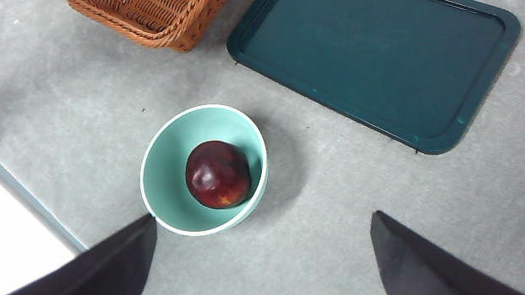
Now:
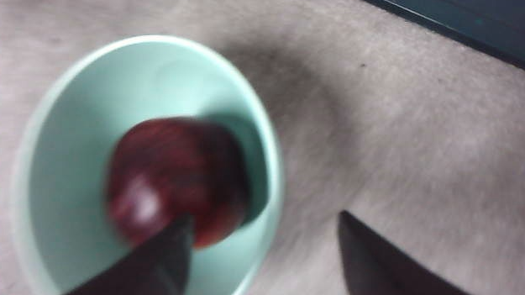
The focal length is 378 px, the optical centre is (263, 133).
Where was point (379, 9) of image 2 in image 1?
[316, 103]
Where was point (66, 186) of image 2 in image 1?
[160, 174]
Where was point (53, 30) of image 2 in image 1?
[142, 104]
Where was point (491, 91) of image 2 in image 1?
[363, 139]
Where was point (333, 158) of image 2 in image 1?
[292, 169]
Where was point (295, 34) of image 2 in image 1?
[276, 111]
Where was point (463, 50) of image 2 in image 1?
[352, 122]
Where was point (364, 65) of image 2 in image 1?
[308, 127]
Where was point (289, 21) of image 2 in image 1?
[273, 105]
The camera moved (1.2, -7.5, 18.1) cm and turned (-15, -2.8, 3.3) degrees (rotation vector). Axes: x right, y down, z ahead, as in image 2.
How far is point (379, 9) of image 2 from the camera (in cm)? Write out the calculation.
In image 1: (316, 103)
Lens distortion: small
Without the rotation = (316, 103) rotated by (15, 2.8, -3.3) degrees = (334, -6)
Disparity in x = 334 - 379 = -45 px
Pixels from centre = 334 - 263 = 71 px
Depth = (focal length * move right - pixels from centre * move ahead) / disparity = (378 * 1.2 - 71 * 18.1) / (-45) = (453.6 - 1285.1) / (-45) = -831.5 / (-45) = 18.5 cm
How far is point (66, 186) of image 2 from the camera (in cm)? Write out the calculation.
In image 1: (160, 174)
Lens distortion: small
Without the rotation = (160, 174) rotated by (15, 2.8, -3.3) degrees = (179, 80)
Disparity in x = 179 - 66 = 113 px
Pixels from centre = 179 - 263 = -84 px
Depth = (focal length * move right - pixels from centre * move ahead) / disparity = (378 * 1.2 - (-84) * 18.1) / 113 = (453.6 - (-1520.4)) / 113 = 1974 / 113 = 17.5 cm
